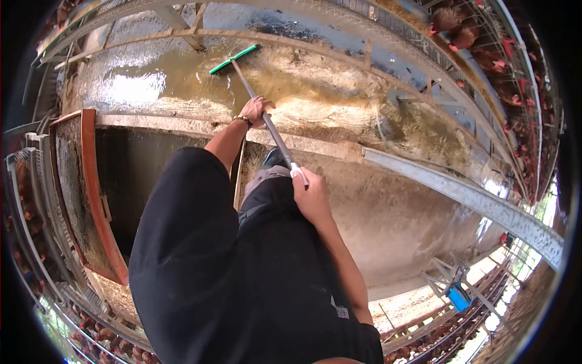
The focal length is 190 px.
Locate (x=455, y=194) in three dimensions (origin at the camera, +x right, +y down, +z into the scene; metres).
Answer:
(0.604, 0.066, 0.455)

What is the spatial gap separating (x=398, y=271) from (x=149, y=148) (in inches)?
114.75

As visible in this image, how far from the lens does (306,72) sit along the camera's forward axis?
1169 mm

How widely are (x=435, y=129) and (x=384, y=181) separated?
2.962ft

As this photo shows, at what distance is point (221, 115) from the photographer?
116.9cm

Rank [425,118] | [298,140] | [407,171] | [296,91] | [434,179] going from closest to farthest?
[434,179], [407,171], [298,140], [296,91], [425,118]

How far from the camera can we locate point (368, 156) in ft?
3.52

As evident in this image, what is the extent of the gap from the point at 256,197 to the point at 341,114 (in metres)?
1.08

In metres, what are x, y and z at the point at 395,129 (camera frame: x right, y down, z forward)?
(0.929, -0.400, 1.343)

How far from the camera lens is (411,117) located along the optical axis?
52.97 inches

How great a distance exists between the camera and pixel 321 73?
3.884 feet

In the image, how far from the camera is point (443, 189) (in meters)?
0.51

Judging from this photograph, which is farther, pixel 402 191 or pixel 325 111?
pixel 402 191

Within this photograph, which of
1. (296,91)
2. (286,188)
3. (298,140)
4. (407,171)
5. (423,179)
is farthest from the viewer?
(296,91)

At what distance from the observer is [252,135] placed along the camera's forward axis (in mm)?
1030

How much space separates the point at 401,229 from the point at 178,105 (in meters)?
2.29

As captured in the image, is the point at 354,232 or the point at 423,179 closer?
the point at 423,179

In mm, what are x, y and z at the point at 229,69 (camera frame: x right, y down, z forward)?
(-380, -722, 1075)

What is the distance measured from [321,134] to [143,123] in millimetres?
1227

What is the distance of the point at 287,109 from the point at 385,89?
840 millimetres

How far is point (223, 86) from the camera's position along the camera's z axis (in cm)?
113.6

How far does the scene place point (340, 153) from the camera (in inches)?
44.57

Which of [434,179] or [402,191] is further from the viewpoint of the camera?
[402,191]
